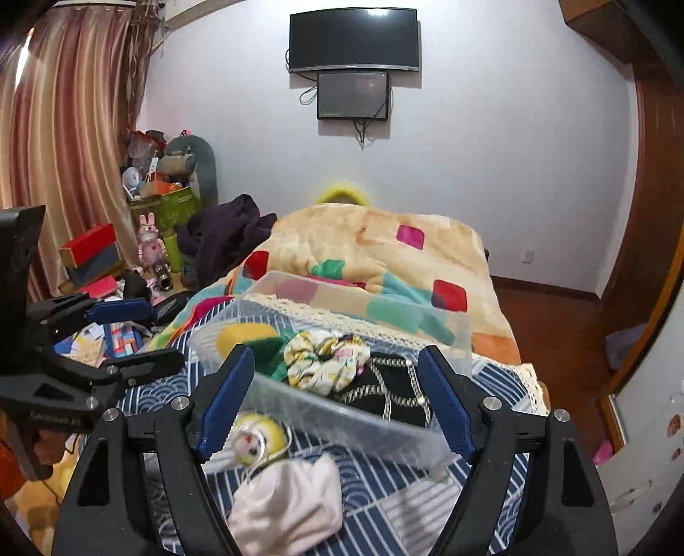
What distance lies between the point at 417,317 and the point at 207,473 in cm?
28.3

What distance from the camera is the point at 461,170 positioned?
1.291 m

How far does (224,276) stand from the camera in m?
0.765

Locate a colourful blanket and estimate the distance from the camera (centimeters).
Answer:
[367, 239], 73.8 centimeters

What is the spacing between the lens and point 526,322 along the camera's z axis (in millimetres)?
1275

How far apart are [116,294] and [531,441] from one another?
41.39 inches

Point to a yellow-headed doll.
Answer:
[258,438]

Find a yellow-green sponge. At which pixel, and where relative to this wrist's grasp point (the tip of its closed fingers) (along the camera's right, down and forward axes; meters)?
[246, 336], offset (-0.082, 0.011, 0.102)

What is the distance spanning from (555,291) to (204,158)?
2674 millimetres

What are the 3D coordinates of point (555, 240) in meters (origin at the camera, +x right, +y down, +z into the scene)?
(1.502, -0.300, 1.304)

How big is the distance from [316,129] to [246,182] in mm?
597

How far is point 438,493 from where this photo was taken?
164 millimetres

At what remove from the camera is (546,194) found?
118.8 centimetres

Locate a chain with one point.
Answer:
(386, 396)

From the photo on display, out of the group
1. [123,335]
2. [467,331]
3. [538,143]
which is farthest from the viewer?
[538,143]

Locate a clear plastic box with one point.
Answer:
(460, 342)

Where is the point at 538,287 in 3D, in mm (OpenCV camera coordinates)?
(1480, 23, 1504)

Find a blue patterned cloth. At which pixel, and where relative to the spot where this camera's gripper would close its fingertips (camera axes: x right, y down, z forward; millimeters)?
(521, 472), offset (179, 145, 26)

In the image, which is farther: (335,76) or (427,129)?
(427,129)

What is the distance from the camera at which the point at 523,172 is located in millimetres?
1172

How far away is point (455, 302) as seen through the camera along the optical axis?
0.543 meters

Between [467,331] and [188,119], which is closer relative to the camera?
[467,331]

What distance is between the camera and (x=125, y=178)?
1354 millimetres
